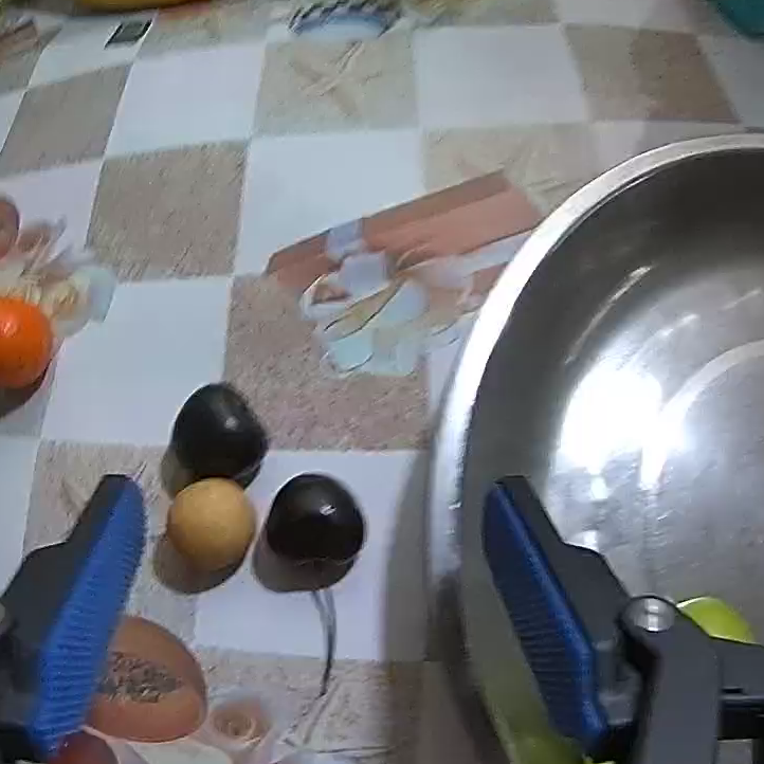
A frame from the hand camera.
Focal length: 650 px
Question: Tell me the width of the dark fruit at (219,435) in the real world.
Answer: 2.8 centimetres

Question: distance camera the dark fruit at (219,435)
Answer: 17.8 centimetres

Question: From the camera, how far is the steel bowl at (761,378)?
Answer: 16.8 centimetres

